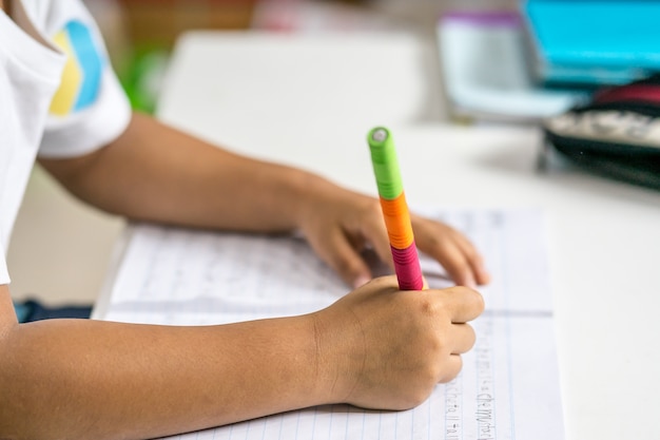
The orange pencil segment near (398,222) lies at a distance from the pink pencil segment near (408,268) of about 5 centimeters.
